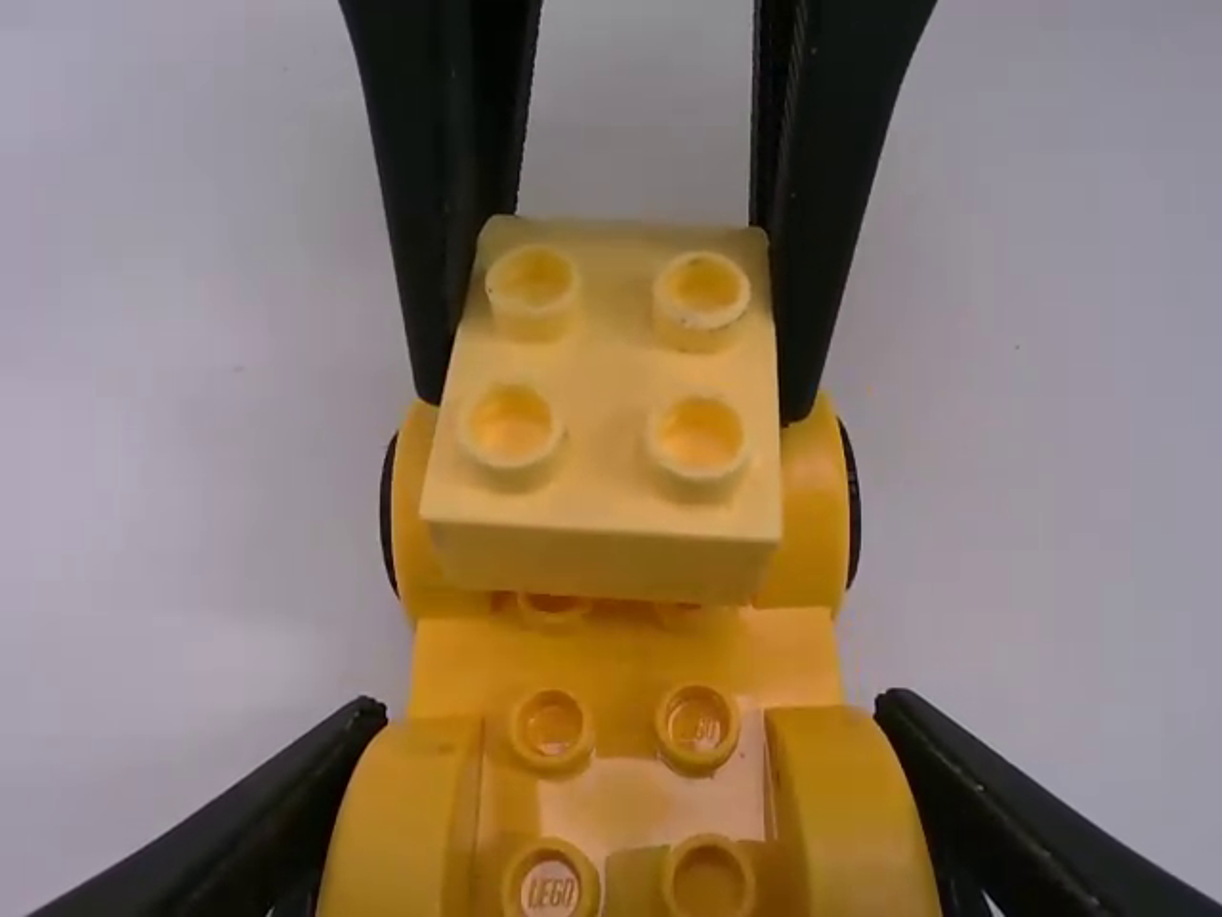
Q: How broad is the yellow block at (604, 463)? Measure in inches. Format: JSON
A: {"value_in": 1.2}
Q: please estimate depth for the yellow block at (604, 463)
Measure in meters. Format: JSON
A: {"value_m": 0.068}
